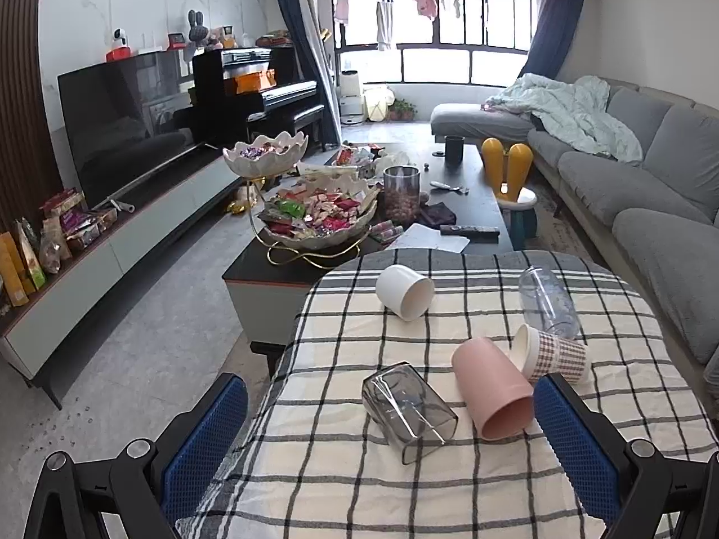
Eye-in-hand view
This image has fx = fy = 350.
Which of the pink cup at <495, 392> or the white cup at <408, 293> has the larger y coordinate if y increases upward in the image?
the white cup

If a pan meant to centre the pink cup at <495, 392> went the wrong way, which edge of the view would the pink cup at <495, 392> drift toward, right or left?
right

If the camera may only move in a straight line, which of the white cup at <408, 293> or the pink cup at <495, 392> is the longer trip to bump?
the white cup

